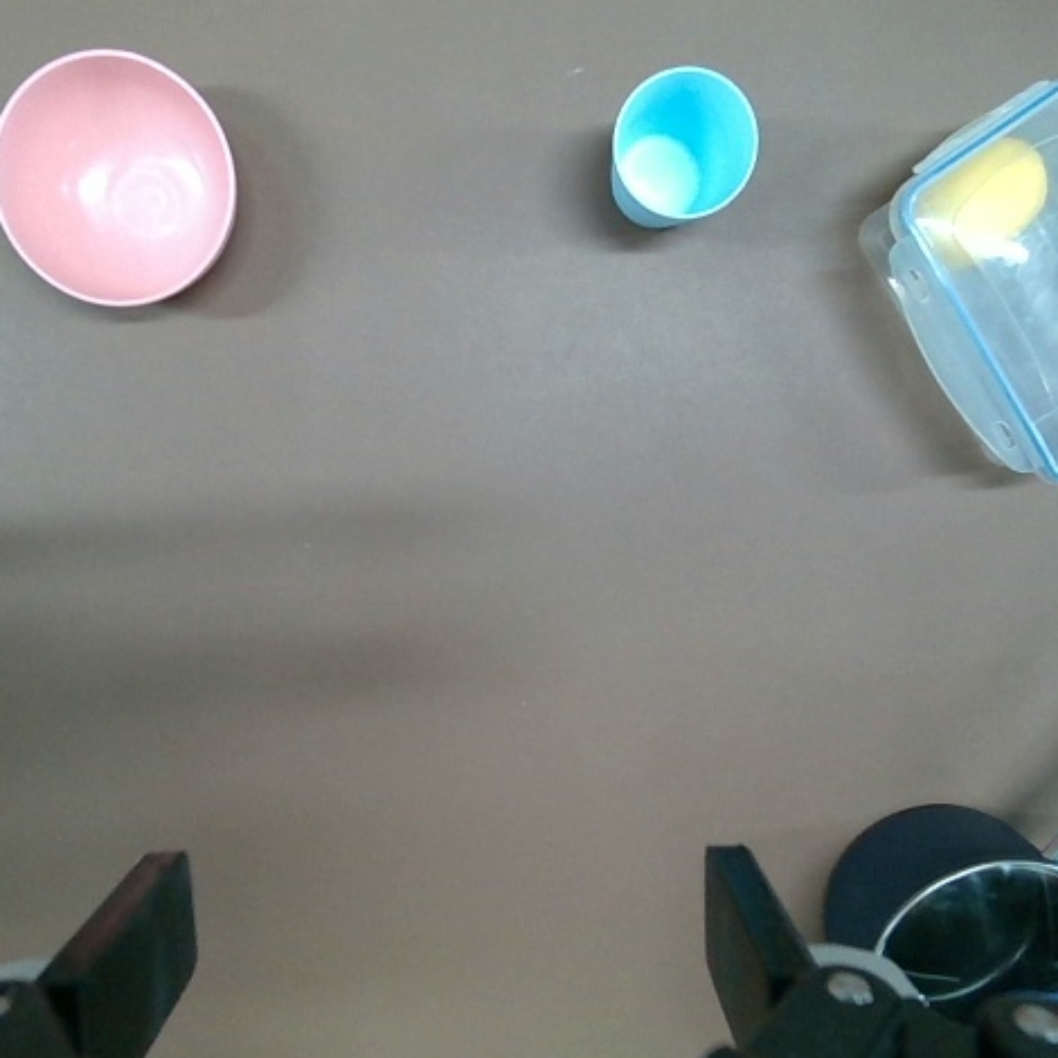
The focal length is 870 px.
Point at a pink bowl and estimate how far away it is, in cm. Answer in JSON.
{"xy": [111, 165], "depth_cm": 50.9}
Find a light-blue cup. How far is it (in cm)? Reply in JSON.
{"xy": [687, 131], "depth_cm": 50.9}
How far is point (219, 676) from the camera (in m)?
0.58
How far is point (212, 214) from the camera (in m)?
0.51
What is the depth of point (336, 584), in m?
0.57
